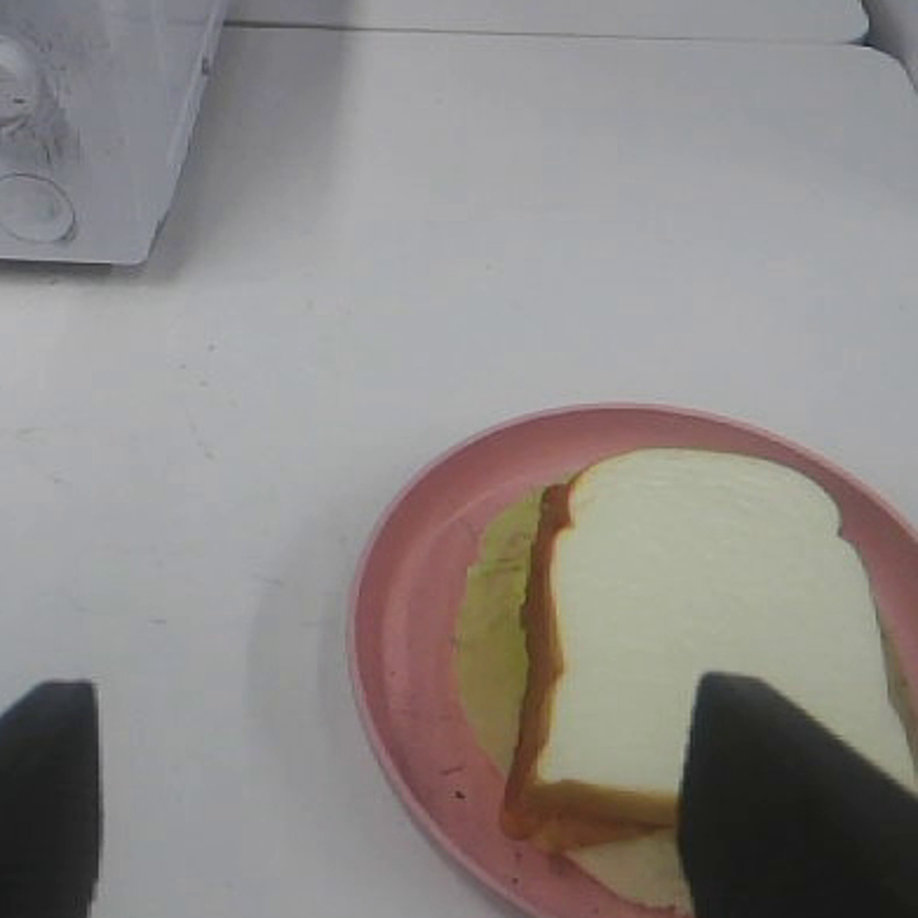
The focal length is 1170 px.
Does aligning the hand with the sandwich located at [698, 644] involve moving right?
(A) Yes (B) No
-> A
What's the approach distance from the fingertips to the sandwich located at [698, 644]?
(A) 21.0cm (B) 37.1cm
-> A
